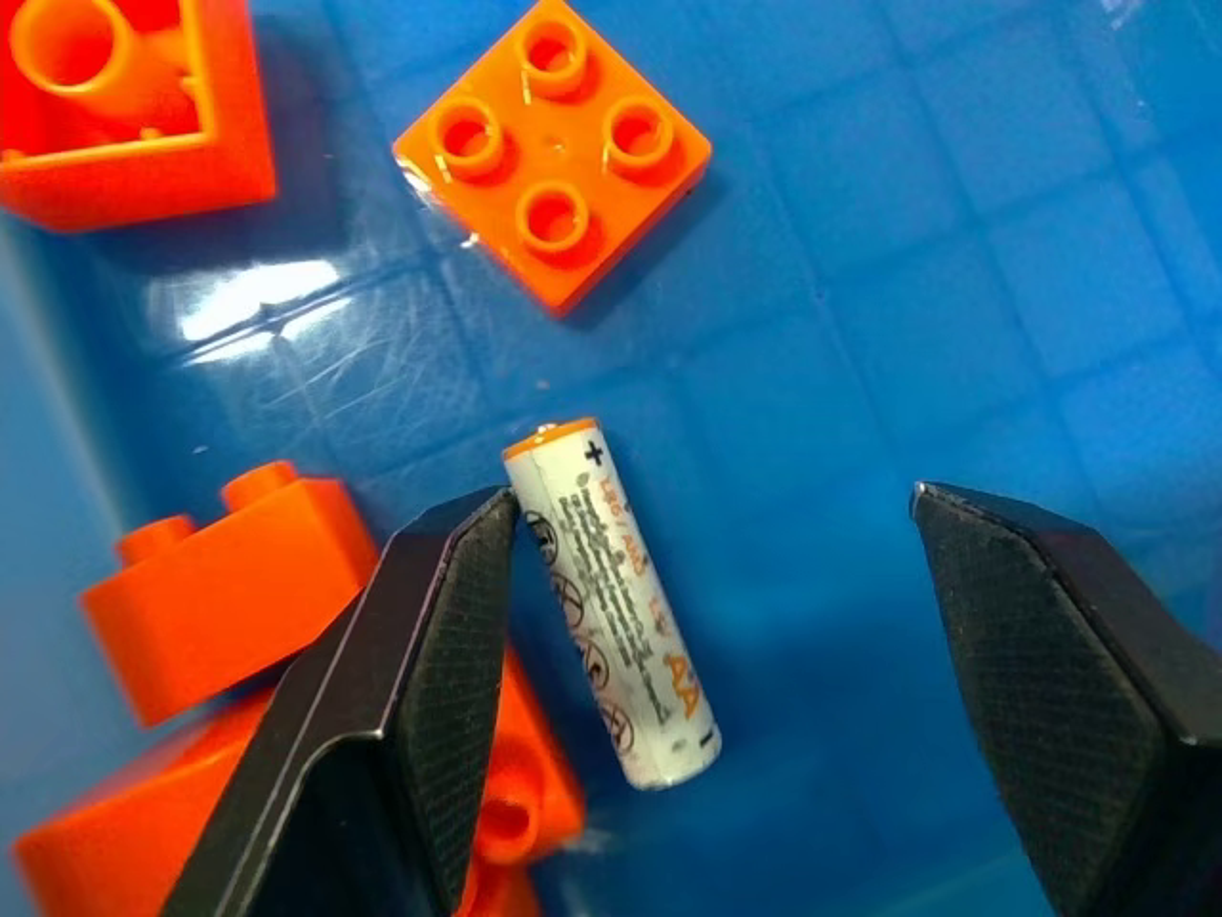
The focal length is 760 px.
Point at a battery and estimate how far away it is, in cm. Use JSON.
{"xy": [652, 698], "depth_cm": 10.6}
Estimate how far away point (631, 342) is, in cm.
11.9
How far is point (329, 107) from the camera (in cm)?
11.6
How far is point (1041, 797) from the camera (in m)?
0.07
